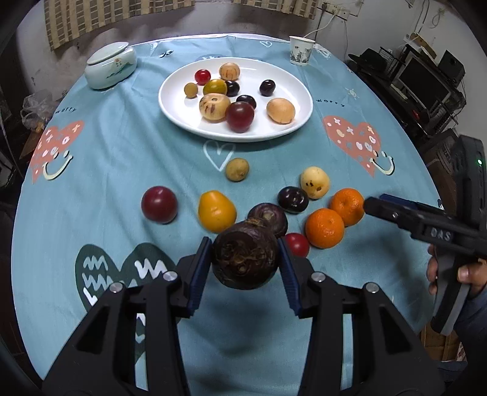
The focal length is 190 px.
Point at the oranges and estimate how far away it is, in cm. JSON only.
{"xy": [348, 206], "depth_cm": 18.8}
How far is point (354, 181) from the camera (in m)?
0.250
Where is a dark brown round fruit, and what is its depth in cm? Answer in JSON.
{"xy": [245, 257], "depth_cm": 10.1}
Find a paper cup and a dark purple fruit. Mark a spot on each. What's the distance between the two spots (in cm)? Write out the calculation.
Paper cup: pixel (301, 50), depth ~ 37.4 cm
Dark purple fruit: pixel (271, 215), depth ~ 18.9 cm
Difference in the image plane ~ 42.2 cm
Depth difference = 37.4 - 18.9 = 18.5 cm
Distance = sqrt(difference in the image plane**2 + depth difference**2) = sqrt(42.2**2 + 18.5**2) = 46.1 cm
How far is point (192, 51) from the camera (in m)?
0.384
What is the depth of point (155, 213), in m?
0.167
